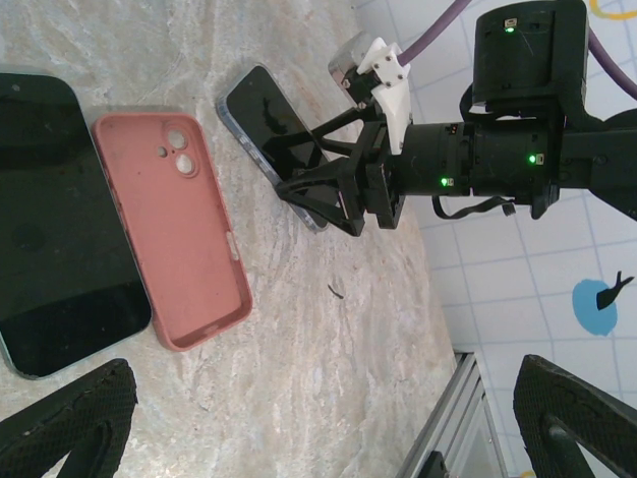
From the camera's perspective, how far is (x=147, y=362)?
0.762ft

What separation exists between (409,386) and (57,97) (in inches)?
17.27

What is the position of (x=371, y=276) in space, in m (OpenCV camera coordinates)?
(0.060, 0.042, 0.450)

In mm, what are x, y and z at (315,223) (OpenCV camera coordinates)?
(-2, -15, 382)

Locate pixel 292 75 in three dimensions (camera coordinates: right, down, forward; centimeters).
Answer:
(-2.6, -16.4, 40.0)

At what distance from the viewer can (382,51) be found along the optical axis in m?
0.266

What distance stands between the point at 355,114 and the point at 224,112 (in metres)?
0.117

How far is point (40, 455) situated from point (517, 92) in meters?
0.289

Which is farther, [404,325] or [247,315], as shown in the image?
[404,325]

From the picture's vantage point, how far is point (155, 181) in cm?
25.6

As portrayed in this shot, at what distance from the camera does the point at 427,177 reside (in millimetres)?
298

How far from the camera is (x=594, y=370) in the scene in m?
0.563

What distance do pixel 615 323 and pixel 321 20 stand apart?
1.805 feet

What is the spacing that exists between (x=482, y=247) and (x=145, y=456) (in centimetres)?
52.9

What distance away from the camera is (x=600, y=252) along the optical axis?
523mm

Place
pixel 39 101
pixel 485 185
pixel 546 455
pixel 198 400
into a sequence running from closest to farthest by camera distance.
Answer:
pixel 546 455
pixel 39 101
pixel 198 400
pixel 485 185

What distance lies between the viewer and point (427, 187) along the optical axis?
30.3cm

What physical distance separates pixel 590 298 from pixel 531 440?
561 mm

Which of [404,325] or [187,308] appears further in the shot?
[404,325]

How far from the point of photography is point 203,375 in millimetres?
260

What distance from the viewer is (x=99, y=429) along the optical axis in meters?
0.082

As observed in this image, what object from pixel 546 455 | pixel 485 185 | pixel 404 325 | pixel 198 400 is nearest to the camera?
pixel 546 455

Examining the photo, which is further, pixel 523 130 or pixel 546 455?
pixel 523 130
